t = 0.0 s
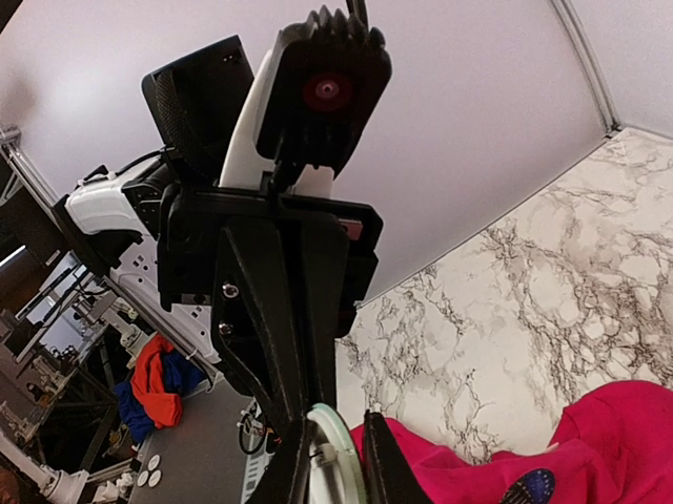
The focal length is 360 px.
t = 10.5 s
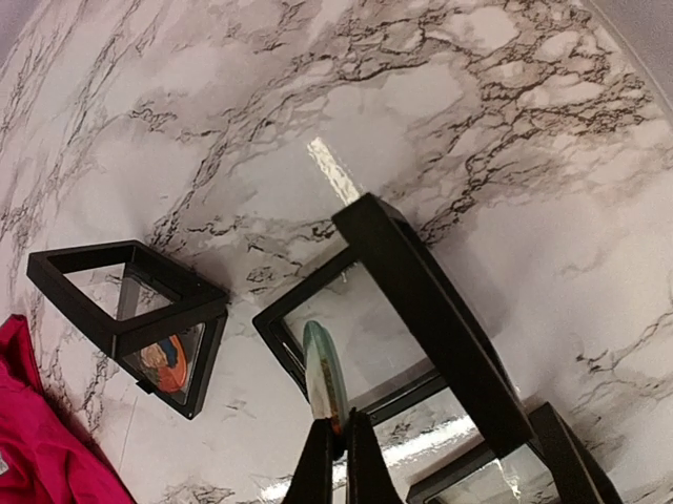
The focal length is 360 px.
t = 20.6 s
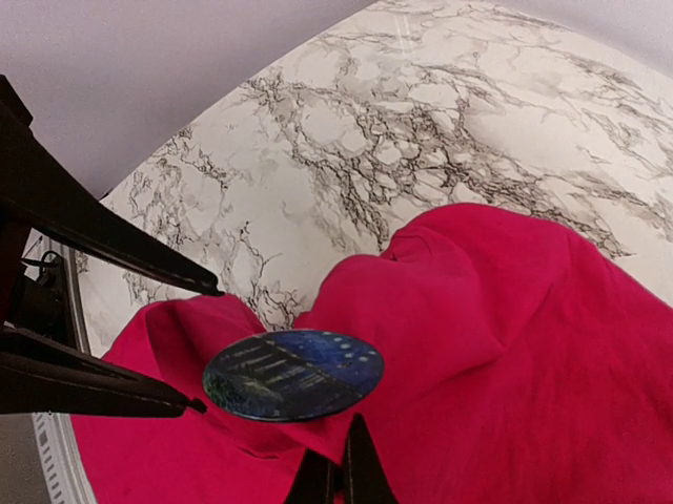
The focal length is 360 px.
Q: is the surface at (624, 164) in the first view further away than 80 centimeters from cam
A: No.
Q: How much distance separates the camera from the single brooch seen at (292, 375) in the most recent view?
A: That's 7.7 centimeters.
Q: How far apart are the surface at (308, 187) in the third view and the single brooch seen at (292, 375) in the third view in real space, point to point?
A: Approximately 27.0 centimeters.
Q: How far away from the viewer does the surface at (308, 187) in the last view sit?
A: It's 33.3 centimeters away.
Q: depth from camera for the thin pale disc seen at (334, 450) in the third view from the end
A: That's 8.1 centimeters.
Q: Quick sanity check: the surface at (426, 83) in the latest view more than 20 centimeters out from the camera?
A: Yes.
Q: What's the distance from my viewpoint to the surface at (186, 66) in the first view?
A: 16.3 centimeters.
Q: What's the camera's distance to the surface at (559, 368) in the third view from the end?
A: It's about 30.4 centimeters away.
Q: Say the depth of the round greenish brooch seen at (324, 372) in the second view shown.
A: Its depth is about 9.3 centimeters.
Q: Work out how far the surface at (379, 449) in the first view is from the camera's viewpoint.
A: Looks like 7.4 centimeters.
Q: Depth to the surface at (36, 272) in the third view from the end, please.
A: Roughly 343.8 centimeters.
